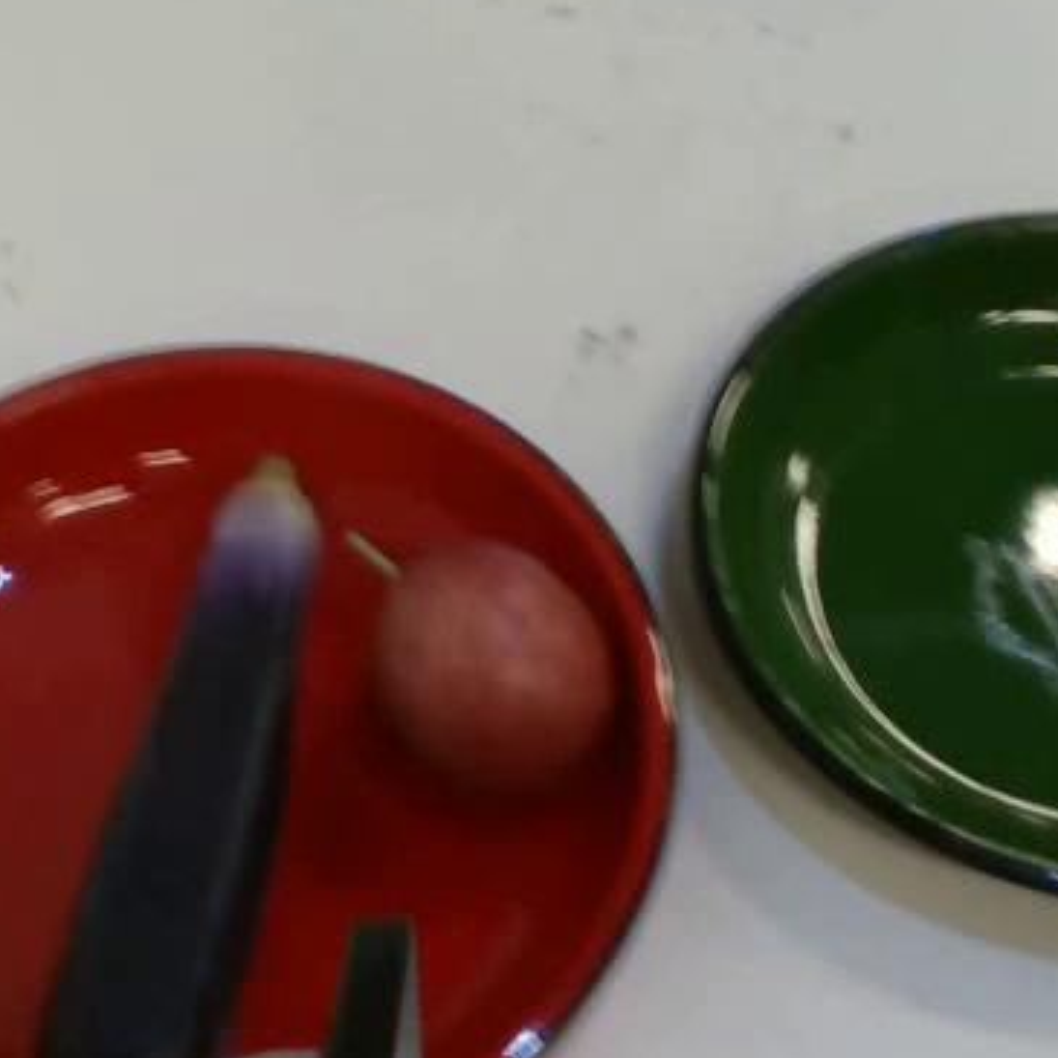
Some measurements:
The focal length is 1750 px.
Side to side, the width of the reddish round fruit located at (491, 659) is about 6 centimetres.
The depth at the eggplant located at (169, 905) is 41 centimetres.
